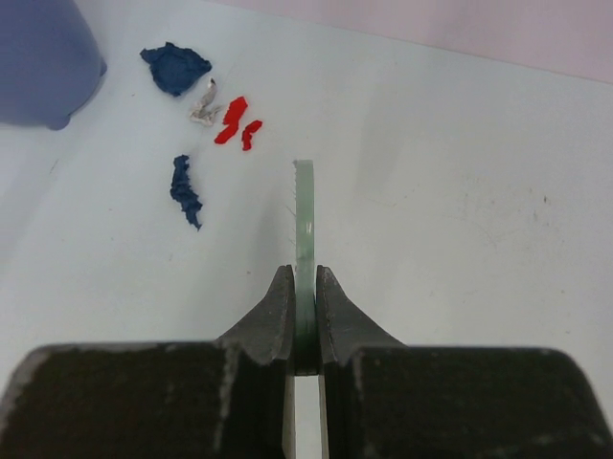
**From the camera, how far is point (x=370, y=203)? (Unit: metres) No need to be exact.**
About 0.50 metres

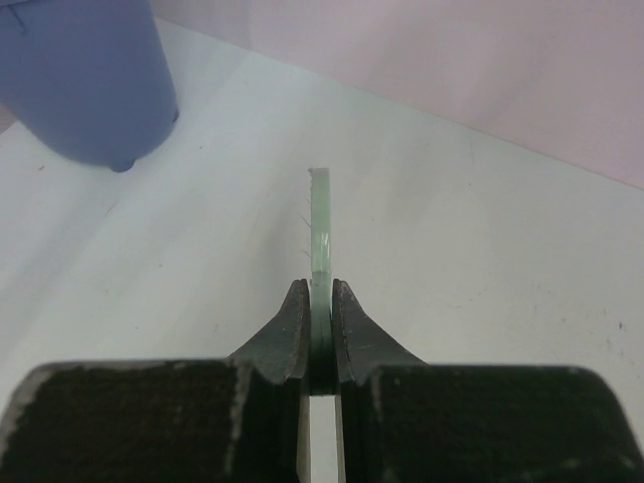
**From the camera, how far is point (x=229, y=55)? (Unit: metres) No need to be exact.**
About 0.70 metres

